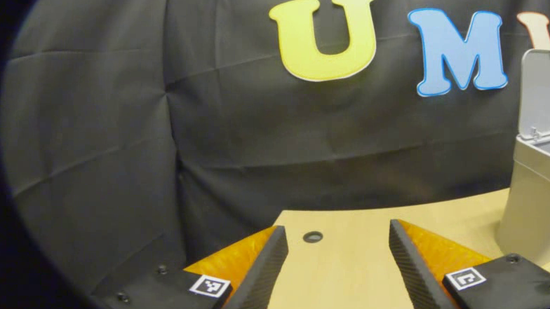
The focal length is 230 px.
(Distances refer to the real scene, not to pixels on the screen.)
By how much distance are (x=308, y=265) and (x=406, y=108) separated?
692 millimetres

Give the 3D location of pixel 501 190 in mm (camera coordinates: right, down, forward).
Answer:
(898, 221, 558)

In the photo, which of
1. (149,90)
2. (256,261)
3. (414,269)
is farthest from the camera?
(149,90)

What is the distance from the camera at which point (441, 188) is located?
715mm

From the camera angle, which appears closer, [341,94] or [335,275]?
[335,275]

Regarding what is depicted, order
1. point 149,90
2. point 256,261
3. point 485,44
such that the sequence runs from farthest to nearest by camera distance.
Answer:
point 149,90 → point 485,44 → point 256,261

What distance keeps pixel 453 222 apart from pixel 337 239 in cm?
40.7

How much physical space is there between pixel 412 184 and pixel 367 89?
18.30 inches

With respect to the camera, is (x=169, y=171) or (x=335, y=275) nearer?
(x=335, y=275)

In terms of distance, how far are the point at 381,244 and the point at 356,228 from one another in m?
0.126

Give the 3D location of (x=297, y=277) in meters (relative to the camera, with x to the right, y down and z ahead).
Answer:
(0.039, 0.408, 0.566)

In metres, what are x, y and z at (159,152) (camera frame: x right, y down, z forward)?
(-0.538, 0.007, 0.942)

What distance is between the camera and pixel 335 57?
0.708 meters

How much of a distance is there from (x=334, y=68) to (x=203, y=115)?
1.986 feet

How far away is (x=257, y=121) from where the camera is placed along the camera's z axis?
88.9 centimetres

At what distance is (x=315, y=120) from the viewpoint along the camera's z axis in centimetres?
81.6

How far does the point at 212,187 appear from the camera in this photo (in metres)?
1.085

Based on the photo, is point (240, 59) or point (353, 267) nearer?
point (353, 267)

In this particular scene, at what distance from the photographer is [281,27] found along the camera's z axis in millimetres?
736

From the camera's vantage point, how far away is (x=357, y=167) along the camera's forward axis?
81.6 cm

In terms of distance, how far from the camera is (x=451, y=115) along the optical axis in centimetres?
62.4

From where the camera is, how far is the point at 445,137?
656 millimetres

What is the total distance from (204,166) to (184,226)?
0.382 m
